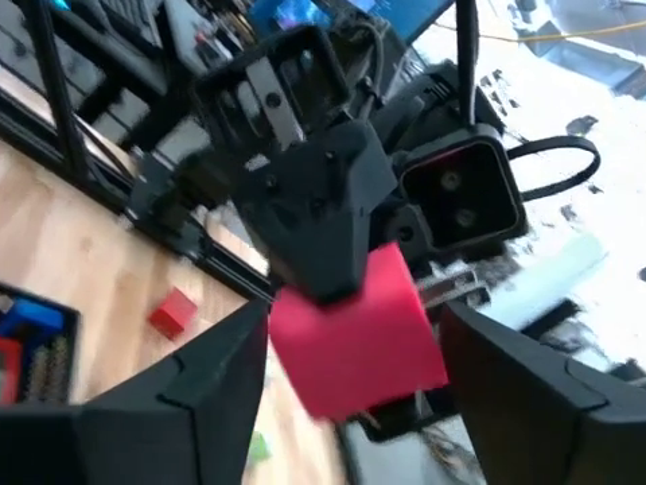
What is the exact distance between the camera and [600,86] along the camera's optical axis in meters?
3.589

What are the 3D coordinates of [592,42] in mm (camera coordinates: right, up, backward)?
(2208, 1636, -3607)

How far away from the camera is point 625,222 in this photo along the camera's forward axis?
3.748 meters

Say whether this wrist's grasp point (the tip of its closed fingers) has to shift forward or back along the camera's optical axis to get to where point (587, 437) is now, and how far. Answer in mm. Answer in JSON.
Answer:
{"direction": "back", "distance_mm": 52}

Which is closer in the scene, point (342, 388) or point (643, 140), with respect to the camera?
point (342, 388)

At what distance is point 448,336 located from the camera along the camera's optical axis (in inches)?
3.93

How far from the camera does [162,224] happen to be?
647 millimetres

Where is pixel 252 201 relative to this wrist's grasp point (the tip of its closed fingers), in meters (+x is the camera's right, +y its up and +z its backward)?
(-0.033, 0.034, -0.043)

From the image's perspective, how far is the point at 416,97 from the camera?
24.2 centimetres

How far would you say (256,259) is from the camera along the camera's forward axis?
87.7cm

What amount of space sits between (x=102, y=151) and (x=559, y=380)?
0.741m

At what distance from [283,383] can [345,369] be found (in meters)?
0.601

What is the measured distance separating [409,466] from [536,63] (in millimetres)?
3511

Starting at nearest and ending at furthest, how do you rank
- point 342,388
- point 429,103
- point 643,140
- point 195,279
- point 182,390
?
point 182,390
point 342,388
point 429,103
point 195,279
point 643,140

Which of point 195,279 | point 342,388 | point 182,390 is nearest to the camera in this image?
point 182,390

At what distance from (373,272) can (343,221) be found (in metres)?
0.018

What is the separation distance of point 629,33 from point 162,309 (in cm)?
417.4

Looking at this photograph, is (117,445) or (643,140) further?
(643,140)

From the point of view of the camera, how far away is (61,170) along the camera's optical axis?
560 millimetres

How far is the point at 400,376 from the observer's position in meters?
0.105

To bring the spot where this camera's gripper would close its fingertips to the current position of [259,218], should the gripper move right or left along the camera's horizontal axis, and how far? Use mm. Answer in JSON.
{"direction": "left", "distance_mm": 29}

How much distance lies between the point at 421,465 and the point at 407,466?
0.251 meters

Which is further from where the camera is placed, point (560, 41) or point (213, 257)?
point (560, 41)

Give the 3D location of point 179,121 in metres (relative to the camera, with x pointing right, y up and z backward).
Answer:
(-0.324, 0.272, -0.981)

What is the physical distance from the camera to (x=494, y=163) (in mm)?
194

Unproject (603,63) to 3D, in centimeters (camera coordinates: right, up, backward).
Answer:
(226.4, 143.9, -355.8)

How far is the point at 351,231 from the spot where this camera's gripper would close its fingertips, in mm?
23
